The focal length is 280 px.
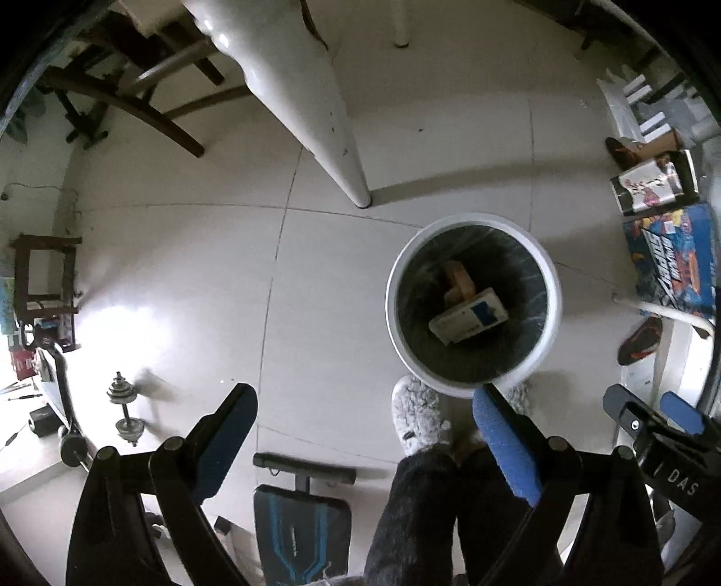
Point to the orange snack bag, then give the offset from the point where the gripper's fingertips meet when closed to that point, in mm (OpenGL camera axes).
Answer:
[456, 281], offset (171, 80, -351)

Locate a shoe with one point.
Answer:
(640, 340)

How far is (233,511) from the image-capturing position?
74.7cm

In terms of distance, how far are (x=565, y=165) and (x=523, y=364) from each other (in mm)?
603

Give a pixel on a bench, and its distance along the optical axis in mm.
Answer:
[302,523], 593 mm

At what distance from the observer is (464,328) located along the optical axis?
0.486 meters

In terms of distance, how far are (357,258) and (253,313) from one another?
301mm

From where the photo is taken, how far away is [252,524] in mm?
741

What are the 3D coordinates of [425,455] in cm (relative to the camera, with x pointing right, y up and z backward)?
(13.1, -31.3, -50.9)

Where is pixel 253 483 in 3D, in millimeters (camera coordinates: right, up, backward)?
(-360, -580, -718)

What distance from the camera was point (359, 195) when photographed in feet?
1.721

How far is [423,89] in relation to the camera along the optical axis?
57.2 cm

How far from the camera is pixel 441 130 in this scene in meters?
0.578

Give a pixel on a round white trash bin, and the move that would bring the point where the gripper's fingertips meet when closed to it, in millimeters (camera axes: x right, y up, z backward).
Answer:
(553,280), offset (262, 71, -184)

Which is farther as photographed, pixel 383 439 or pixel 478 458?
pixel 383 439

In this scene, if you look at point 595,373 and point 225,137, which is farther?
point 225,137

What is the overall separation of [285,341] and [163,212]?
0.619 metres

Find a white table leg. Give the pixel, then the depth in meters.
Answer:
(333, 149), 0.305 meters

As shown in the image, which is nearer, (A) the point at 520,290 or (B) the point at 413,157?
(A) the point at 520,290

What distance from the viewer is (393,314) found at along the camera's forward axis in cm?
36.2

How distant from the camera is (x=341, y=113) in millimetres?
260

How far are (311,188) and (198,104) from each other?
65.2 cm
